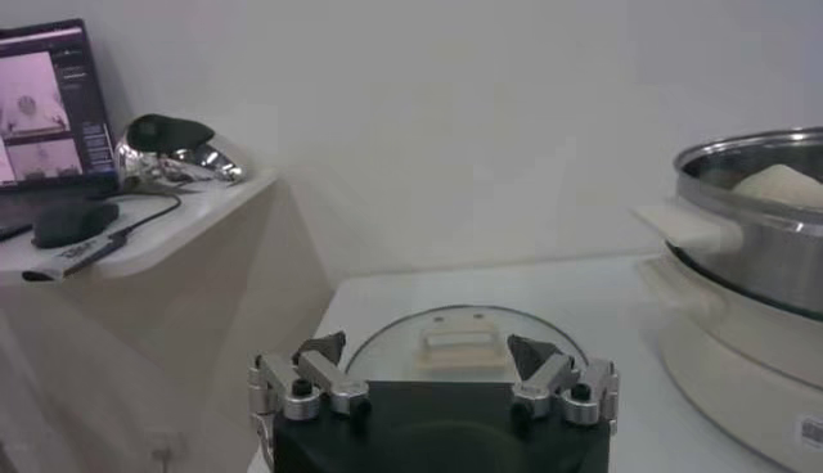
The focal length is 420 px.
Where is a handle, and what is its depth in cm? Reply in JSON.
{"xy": [696, 230], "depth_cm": 31.5}
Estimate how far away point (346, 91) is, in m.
0.638
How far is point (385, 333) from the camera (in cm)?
56.7
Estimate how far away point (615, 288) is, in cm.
59.7
